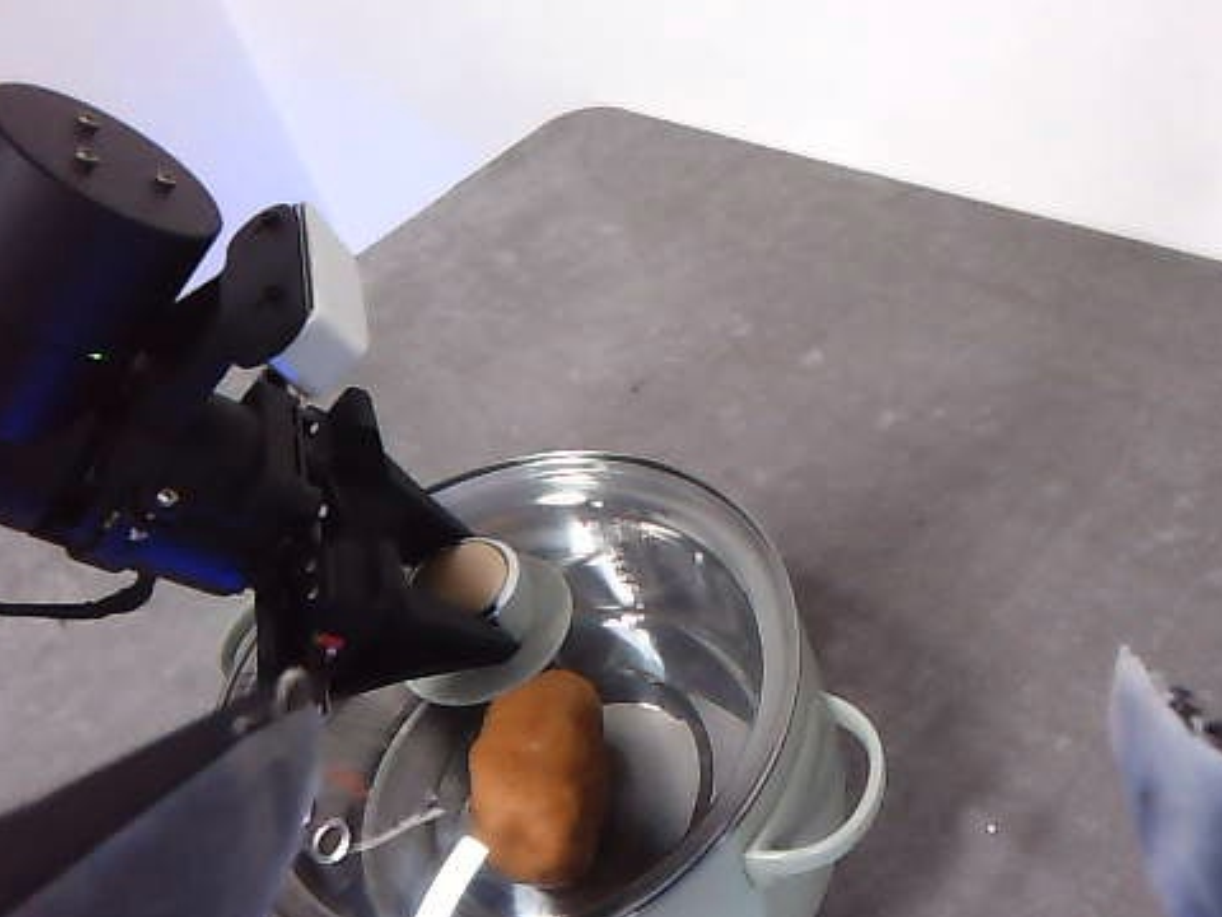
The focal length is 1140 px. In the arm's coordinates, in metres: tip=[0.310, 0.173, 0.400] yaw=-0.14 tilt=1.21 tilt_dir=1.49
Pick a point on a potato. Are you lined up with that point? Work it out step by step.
Potato: pixel (540, 773)
Going straight down, the gripper lands: below the image
Offset right in the image ≈ -0.109 m
Offset up in the image ≈ 0.181 m
Image right, in the arm's axes = (cos(yaw), sin(yaw)) = (cos(-0.14), sin(-0.14)) = (0.990, -0.140)
Image up, in the arm's axes = (-sin(yaw), cos(yaw)) = (0.140, 0.990)
Move = offset right × image right + offset up × image up = -0.109 × (0.990, -0.140) + 0.181 × (0.140, 0.990) = (-0.083, 0.194) m
New position = tip + move = (0.310, 0.173) + (-0.083, 0.194) = (0.227, 0.367) m
Distance to move = √((-0.083)² + 0.194²) = 0.211 m
Lined up (within 0.02 m)? 0.211 ≥ 0.02, so no
